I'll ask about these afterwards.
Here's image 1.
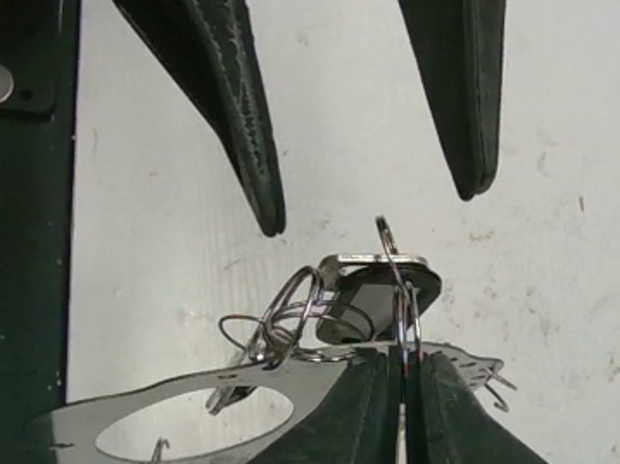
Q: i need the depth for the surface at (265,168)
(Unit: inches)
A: About 5.9 inches.
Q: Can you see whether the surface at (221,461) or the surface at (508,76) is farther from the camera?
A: The surface at (508,76).
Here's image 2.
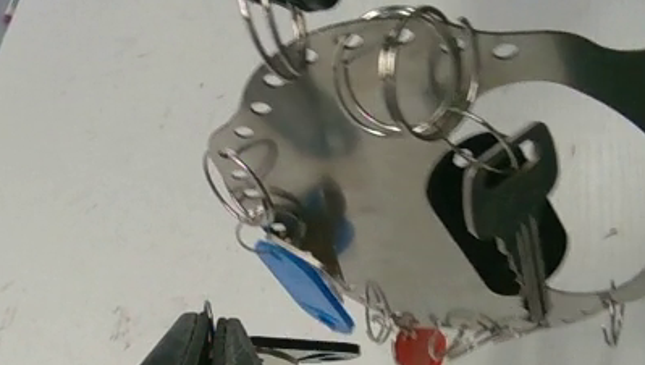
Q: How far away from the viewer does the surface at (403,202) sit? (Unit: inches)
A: About 5.7 inches.
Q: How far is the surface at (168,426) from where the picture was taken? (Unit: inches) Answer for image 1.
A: About 16.1 inches.
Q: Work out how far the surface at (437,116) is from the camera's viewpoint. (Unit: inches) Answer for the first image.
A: About 6.8 inches.
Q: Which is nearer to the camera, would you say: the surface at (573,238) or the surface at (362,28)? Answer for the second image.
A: The surface at (362,28).
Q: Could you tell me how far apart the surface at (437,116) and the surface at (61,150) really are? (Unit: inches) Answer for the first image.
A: About 12.7 inches.
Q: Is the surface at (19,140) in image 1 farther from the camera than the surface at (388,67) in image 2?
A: Yes.
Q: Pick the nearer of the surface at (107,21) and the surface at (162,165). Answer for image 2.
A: The surface at (162,165).
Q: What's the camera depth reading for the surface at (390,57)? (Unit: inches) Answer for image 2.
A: About 5.1 inches.
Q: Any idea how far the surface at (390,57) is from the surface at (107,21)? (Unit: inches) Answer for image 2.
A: About 24.7 inches.
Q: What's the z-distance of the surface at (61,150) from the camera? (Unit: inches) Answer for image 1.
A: About 17.6 inches.
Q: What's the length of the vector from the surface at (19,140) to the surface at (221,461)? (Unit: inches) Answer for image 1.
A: About 8.2 inches.
